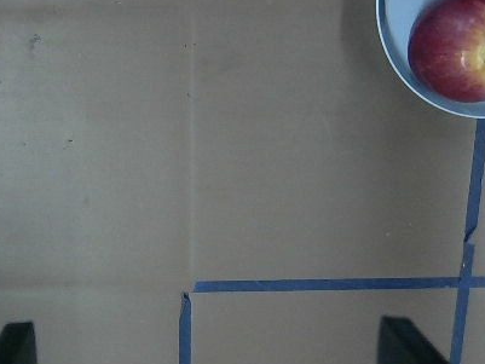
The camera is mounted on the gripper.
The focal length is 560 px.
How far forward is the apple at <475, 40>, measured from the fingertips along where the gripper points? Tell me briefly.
About 20.8 cm, forward only.

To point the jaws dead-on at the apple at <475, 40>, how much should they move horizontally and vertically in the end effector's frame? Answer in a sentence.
Shift 18.9 cm right and 9.8 cm up.

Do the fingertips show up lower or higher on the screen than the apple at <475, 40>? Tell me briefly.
The fingertips are lower in the frame.

